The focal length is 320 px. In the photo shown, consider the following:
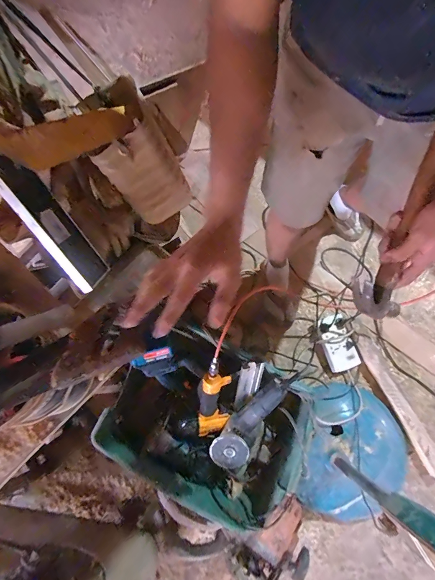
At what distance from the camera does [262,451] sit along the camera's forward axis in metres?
0.97

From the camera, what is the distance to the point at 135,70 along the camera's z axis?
5.047ft

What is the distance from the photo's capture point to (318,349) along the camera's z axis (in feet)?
3.81

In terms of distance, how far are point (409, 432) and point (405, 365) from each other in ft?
0.76

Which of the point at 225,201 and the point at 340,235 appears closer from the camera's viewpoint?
the point at 225,201

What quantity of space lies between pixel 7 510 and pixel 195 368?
772mm

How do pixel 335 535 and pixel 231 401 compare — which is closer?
pixel 231 401

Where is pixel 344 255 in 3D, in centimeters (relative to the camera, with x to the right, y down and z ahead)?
(50.1, -13.7, 125.9)

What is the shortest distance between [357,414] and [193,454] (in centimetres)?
56.1

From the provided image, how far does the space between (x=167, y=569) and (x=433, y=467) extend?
928 millimetres

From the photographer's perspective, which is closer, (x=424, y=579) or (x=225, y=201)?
(x=225, y=201)

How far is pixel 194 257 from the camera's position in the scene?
381mm

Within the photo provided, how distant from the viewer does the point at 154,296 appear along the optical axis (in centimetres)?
37.3

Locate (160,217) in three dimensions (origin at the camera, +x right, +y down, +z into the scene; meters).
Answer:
(-0.104, -0.133, 0.581)

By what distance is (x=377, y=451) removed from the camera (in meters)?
1.02

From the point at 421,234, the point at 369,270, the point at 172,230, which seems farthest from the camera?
the point at 369,270

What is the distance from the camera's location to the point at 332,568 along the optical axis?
100.8cm

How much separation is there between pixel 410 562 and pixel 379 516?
64.7 cm

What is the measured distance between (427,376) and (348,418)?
35.5 cm

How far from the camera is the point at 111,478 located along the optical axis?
3.680ft

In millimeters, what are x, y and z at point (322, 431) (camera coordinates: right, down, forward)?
(342, 462, 1038)

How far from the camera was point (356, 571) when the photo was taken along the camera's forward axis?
1.01 metres

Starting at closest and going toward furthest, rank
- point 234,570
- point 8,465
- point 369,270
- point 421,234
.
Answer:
point 421,234, point 8,465, point 234,570, point 369,270
